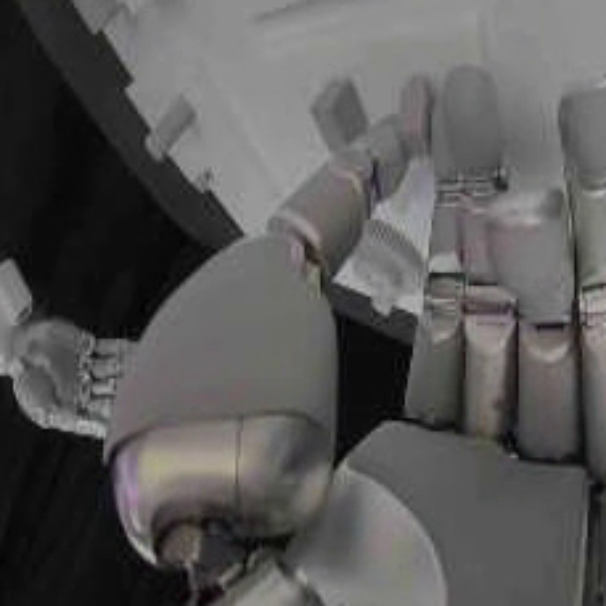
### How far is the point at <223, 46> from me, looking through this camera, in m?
0.177

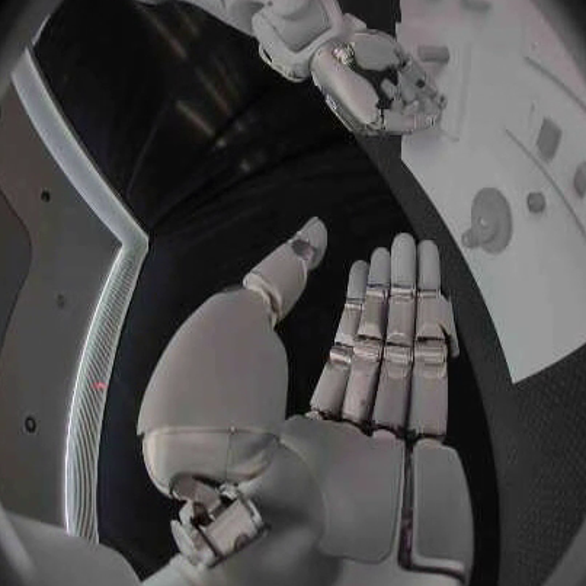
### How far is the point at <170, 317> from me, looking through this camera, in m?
1.263

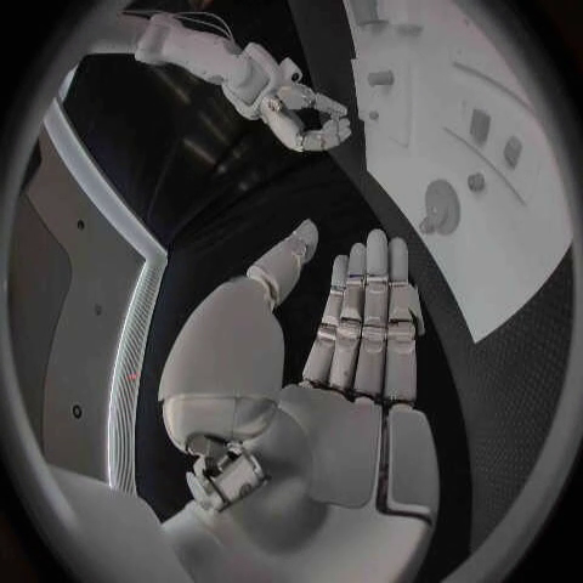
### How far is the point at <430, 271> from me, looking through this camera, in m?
0.252

